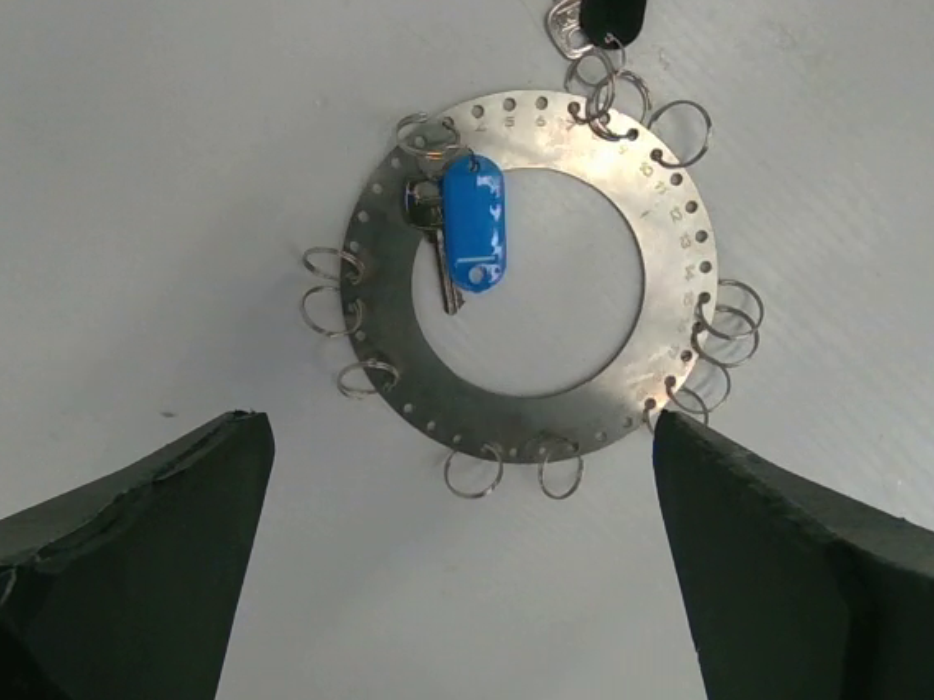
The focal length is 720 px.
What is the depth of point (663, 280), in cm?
26.2
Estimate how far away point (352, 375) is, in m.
0.277
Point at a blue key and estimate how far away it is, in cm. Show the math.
Pixel: (472, 184)
Endpoints: (474, 155), (474, 291)
Size in the image = 291 - 155 = 136 px
Actual size ≈ 4.9 cm
Depth = focal length * actual size / size in the image = 720 * 4.9 / 136 = 25.9 cm
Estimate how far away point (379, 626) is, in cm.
30.4
